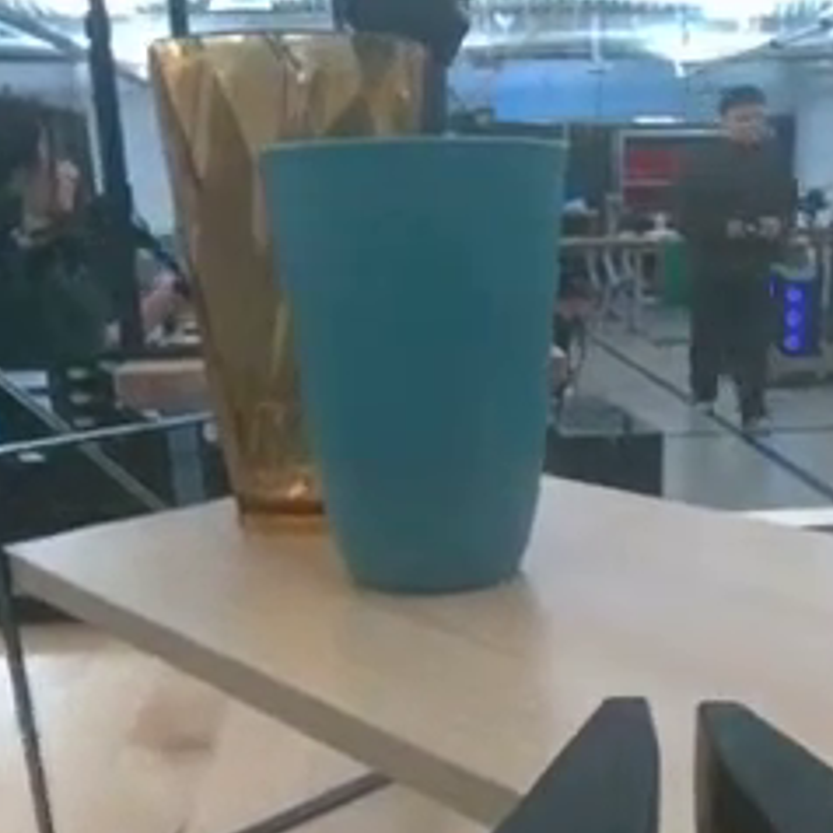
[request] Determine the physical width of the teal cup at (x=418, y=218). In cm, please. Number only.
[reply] 7.0
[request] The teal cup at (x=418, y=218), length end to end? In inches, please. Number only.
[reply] 4.9
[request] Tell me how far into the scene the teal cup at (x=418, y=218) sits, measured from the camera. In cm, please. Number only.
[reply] 29.0
